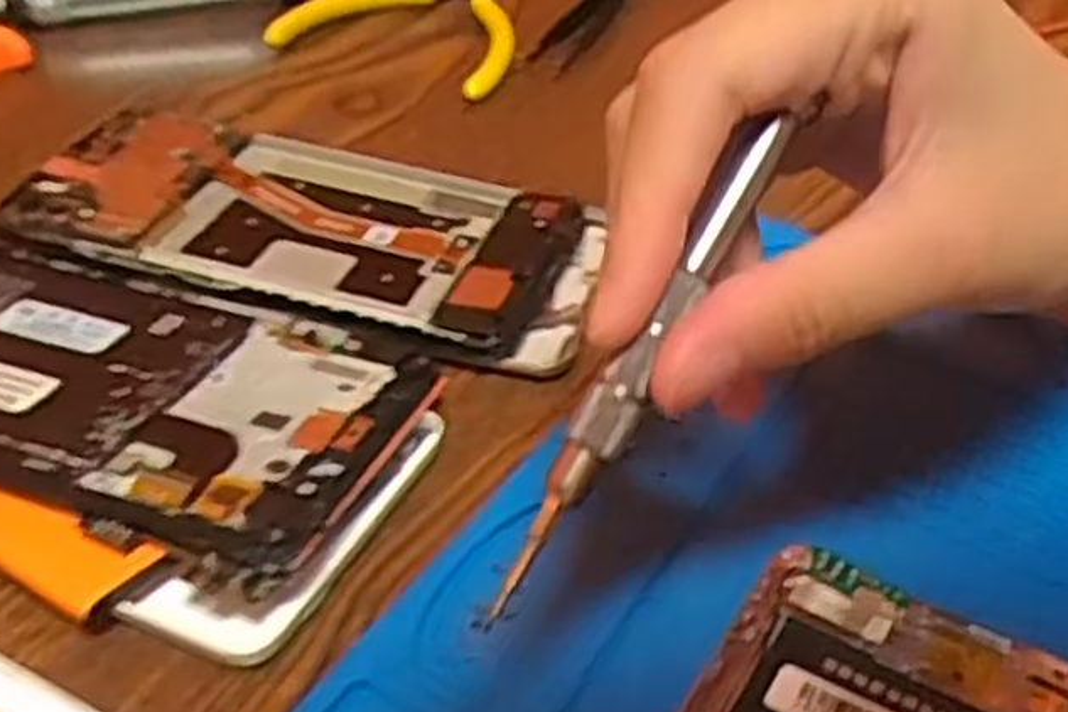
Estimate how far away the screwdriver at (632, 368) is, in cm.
19.6
